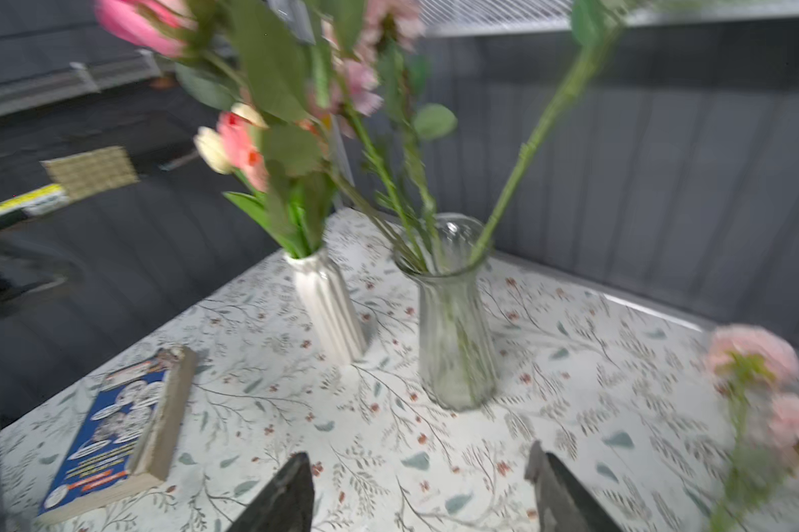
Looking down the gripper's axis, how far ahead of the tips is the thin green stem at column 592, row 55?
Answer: Around 19.0cm
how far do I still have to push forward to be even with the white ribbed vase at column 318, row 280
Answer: Around 30.6cm
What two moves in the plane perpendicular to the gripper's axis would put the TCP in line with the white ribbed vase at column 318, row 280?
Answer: Left by 13.6cm, then down by 10.0cm
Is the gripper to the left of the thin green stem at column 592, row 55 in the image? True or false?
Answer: True
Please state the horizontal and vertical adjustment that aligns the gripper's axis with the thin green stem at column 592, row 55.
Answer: Right by 10.2cm, then up by 11.0cm
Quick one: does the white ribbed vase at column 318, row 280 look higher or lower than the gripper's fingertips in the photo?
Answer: Higher
